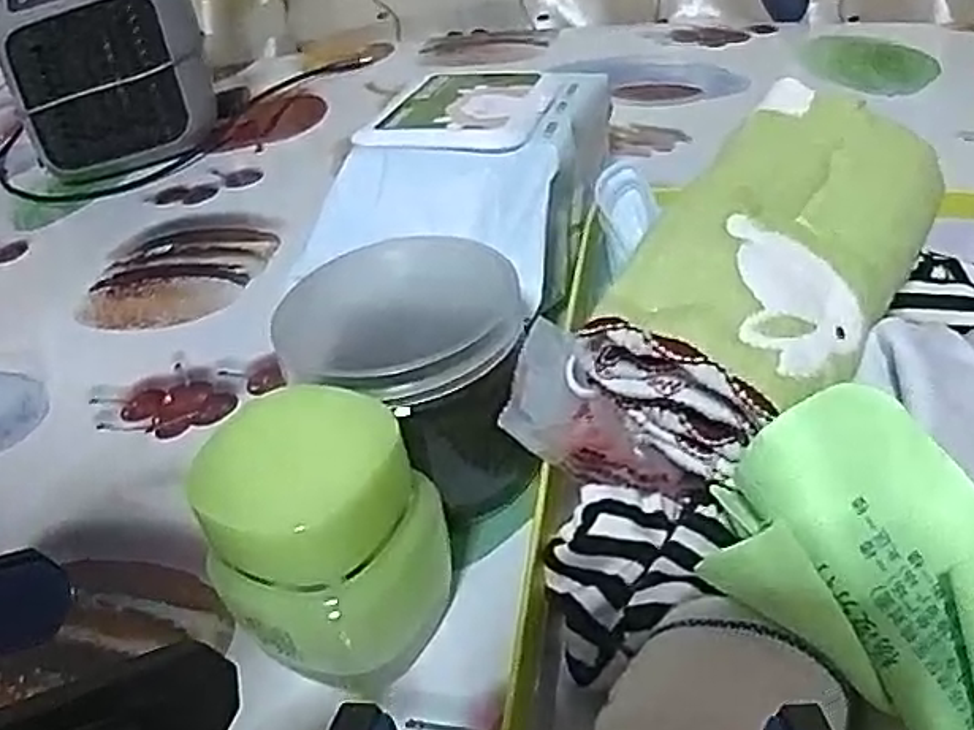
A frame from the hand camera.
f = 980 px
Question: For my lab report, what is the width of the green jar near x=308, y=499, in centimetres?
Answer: My estimate is 5.6 centimetres.

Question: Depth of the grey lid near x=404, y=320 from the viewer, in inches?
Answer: About 10.1 inches from the camera.

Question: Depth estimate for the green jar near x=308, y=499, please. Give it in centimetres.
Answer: The camera is 20.4 centimetres from the green jar near x=308, y=499.

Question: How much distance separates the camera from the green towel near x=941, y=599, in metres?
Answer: The camera is 0.180 metres from the green towel near x=941, y=599.

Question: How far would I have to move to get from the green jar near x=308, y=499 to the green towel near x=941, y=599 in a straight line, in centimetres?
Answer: roughly 13.2 centimetres

